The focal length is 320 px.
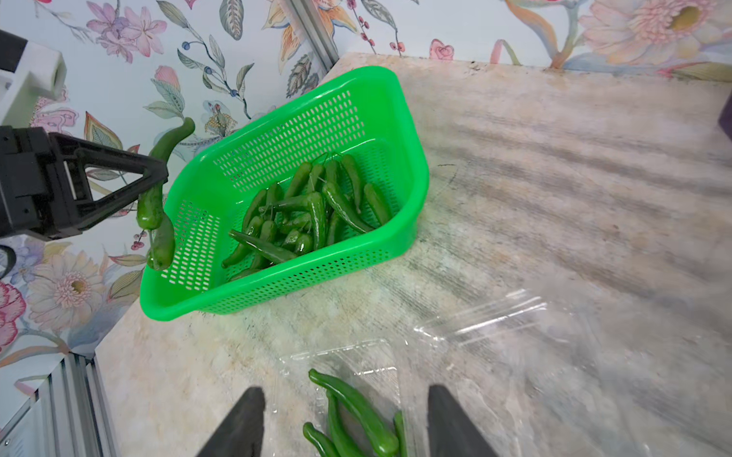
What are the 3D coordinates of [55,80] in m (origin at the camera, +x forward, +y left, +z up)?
(0.234, 0.242, 0.108)

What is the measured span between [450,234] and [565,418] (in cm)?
18.3

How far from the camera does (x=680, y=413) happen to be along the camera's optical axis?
0.788 feet

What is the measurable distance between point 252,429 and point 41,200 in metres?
0.231

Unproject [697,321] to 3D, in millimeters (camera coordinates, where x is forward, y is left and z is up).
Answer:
(261, -247, -65)

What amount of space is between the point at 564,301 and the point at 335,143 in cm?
35.0

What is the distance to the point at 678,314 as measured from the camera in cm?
26.7

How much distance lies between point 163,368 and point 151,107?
383mm

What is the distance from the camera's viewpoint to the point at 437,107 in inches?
19.17

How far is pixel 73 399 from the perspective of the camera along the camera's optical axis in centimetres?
48.1

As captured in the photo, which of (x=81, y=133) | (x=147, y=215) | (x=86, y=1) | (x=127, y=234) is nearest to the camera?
(x=147, y=215)

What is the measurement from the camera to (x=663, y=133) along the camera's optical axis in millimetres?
342

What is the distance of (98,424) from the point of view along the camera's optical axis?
438 millimetres

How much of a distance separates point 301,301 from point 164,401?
8.87 inches

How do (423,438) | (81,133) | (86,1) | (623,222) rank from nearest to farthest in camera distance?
1. (423,438)
2. (623,222)
3. (86,1)
4. (81,133)

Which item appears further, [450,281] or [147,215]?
[450,281]

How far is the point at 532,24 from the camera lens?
40.4 cm

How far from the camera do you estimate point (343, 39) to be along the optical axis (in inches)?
25.34

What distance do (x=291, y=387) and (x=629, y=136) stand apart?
1.437ft

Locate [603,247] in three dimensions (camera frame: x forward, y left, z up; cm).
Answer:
(31.1, -21.5, -1.6)

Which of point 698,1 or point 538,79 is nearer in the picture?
point 698,1

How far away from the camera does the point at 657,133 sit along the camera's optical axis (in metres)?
0.345

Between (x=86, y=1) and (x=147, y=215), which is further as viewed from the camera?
(x=86, y=1)
